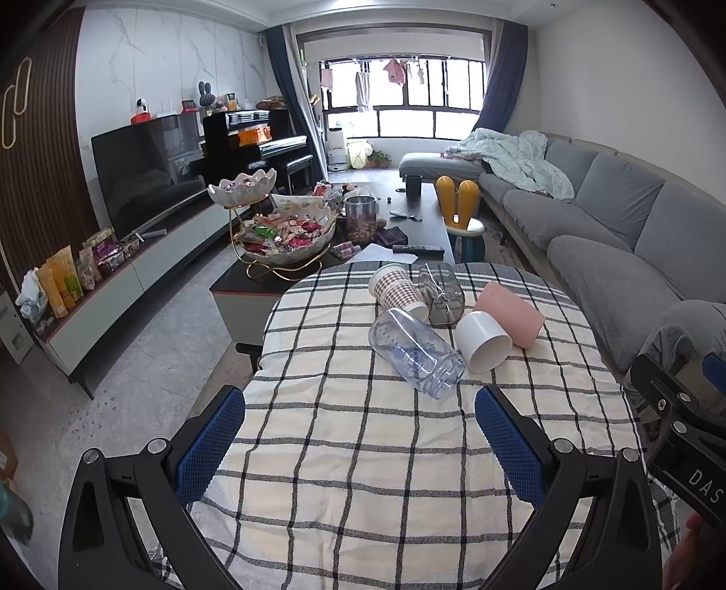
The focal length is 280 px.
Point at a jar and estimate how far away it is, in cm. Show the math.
Position in the image: (361, 218)
Opposite edges: (346, 222), (376, 220)
Apparent span = √((376 − 346)² + (222 − 220)²) = 30 px
True span ≈ 9.5 cm
Distance = focal length × true span ÷ apparent span = 280 × 9.5 ÷ 30 = 88.7 cm
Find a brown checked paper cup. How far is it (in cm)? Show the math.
Position in the image: (397, 291)
Opposite edges: (383, 308), (416, 287)
Apparent span = √((416 − 383)² + (308 − 287)²) = 39 px
True span ≈ 6.1 cm
Distance = focal length × true span ÷ apparent span = 280 × 6.1 ÷ 39 = 43.8 cm
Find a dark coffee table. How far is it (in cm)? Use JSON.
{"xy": [422, 218], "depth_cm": 107.0}
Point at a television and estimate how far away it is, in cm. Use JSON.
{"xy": [145, 177], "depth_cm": 128.9}
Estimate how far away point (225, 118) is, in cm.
173.2
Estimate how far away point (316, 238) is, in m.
0.738
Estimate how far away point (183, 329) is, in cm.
122.8
